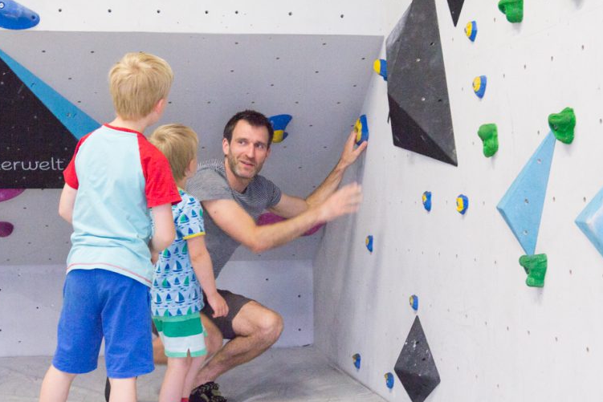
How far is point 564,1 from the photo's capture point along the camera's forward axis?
149cm

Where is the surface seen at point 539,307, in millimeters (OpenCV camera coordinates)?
(466, 210, 1604)

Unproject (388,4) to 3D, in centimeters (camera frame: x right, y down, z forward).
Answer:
(26, -60, 249)

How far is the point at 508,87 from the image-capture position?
1.71m

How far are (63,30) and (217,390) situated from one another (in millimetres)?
1214

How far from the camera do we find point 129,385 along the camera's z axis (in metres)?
1.82

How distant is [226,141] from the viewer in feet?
8.67

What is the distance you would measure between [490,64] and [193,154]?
0.83 meters

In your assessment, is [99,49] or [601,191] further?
[99,49]

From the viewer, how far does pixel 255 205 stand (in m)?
2.70

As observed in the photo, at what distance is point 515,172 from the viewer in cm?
169

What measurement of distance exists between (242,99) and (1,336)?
156 centimetres

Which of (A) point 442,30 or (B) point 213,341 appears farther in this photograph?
(B) point 213,341

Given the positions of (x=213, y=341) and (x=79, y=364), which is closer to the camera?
(x=79, y=364)

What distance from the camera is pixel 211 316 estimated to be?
2.65m

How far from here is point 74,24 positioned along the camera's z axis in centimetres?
239

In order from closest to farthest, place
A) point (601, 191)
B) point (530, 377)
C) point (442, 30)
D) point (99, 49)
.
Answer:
point (601, 191) < point (530, 377) < point (442, 30) < point (99, 49)

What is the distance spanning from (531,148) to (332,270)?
5.66ft

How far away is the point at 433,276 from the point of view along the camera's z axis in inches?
85.0

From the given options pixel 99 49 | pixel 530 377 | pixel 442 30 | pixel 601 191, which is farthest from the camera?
pixel 99 49

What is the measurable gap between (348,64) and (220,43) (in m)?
0.43

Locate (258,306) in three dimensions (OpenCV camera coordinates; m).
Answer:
(-0.14, 0.34, 2.66)

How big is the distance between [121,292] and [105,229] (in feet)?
0.48
